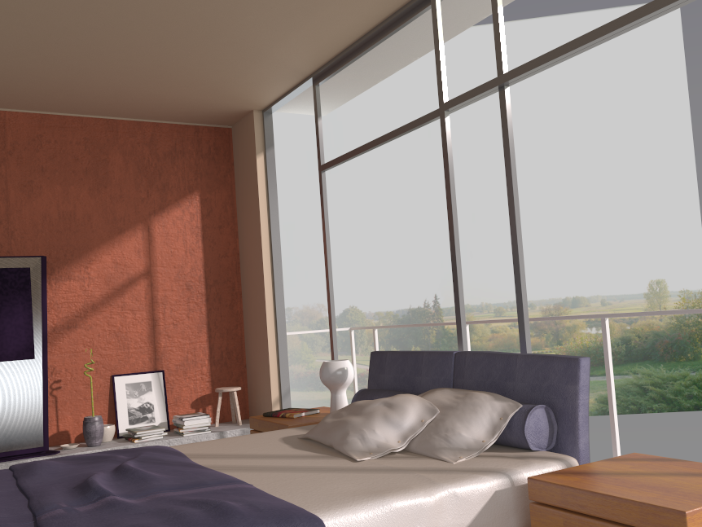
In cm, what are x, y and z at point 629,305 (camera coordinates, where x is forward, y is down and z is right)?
(2209, 128, 858)

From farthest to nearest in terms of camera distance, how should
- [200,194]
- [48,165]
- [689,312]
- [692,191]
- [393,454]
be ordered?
[692,191] > [200,194] > [48,165] > [689,312] > [393,454]

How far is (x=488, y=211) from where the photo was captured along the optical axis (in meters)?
23.0

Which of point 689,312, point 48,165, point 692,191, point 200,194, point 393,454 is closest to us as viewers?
point 393,454

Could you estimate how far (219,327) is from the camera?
22.8ft

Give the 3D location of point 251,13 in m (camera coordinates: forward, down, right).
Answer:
(4.67, -1.60, -0.64)

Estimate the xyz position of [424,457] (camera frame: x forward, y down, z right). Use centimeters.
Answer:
(296, 80, 30)

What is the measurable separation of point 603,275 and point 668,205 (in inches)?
114

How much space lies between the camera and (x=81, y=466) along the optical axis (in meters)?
3.20

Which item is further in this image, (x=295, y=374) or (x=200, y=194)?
(x=295, y=374)

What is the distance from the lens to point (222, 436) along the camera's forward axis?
6265mm

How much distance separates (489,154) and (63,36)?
19.5 meters

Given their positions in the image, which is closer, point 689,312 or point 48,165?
point 689,312

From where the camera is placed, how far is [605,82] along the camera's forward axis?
22656 mm

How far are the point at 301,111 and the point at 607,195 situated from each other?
58.1ft

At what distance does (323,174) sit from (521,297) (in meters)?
2.48

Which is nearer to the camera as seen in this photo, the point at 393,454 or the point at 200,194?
the point at 393,454

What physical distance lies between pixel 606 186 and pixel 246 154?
1799 cm

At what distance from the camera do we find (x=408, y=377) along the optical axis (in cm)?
398

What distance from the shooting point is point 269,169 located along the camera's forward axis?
672cm

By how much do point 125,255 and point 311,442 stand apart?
3695mm

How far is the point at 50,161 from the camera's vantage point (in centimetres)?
636

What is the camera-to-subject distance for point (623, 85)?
22555mm
